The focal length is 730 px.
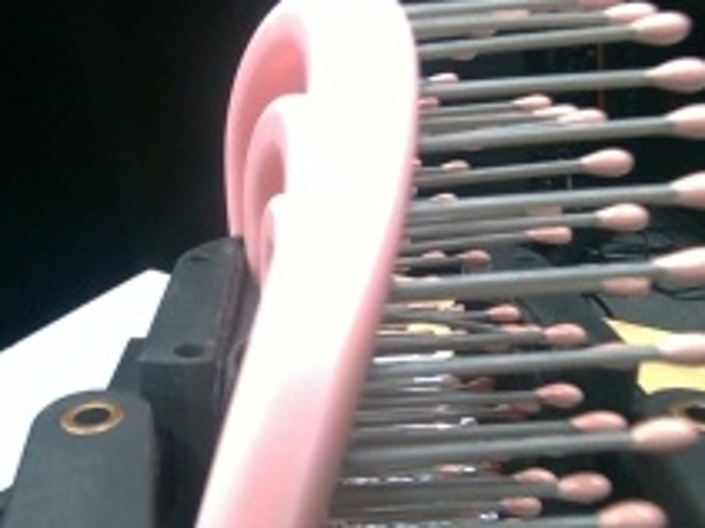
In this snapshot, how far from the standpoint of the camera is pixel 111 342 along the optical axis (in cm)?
47.2

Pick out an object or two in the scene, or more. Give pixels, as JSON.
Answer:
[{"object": "pink hairbrush", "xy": [325, 285]}]

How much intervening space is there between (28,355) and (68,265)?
0.82 metres

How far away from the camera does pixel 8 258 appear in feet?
3.75

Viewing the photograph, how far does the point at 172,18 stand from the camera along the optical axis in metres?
1.30

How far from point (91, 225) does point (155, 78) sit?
0.29 m

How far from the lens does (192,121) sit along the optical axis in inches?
54.09

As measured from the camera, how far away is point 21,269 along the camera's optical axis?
3.836 ft

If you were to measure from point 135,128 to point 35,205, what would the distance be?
0.759 ft

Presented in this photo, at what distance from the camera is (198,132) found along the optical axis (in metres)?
1.39

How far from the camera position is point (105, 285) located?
4.275 feet

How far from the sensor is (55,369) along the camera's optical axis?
0.45m

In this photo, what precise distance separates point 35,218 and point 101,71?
276 millimetres

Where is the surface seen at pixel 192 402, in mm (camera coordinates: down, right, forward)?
(13, -16, 69)

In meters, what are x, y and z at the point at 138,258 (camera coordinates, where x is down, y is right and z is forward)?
(-0.009, -0.406, 1.348)
